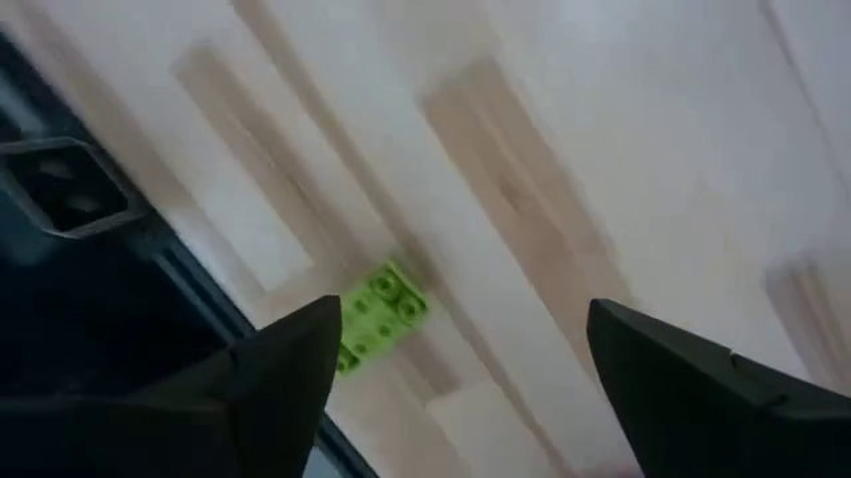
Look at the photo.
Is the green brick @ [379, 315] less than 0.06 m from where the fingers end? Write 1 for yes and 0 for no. 0
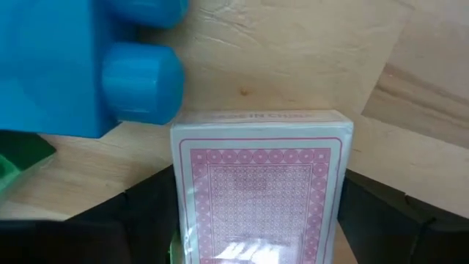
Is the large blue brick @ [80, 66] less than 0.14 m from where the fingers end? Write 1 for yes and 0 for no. 1
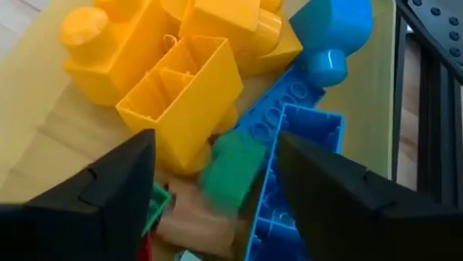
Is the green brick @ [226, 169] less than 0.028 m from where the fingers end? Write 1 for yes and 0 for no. 0
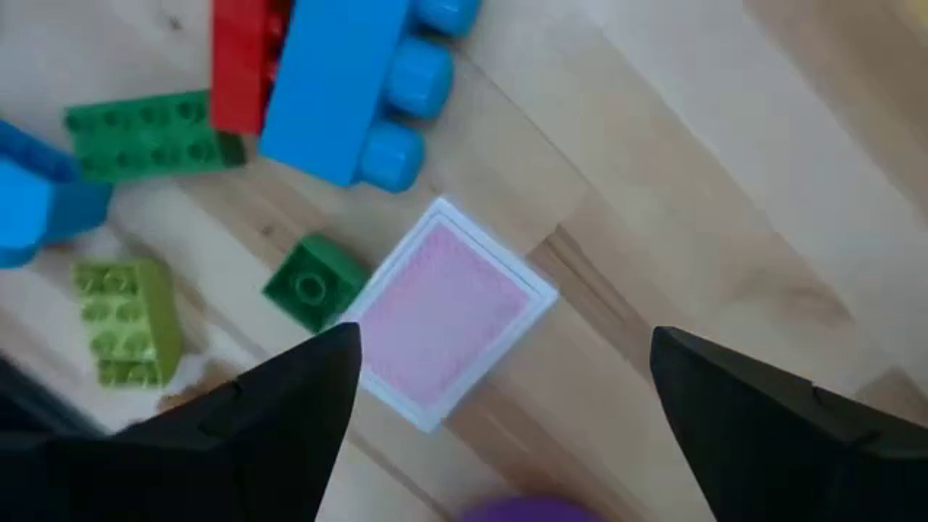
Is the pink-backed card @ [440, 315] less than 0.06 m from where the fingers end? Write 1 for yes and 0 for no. 0
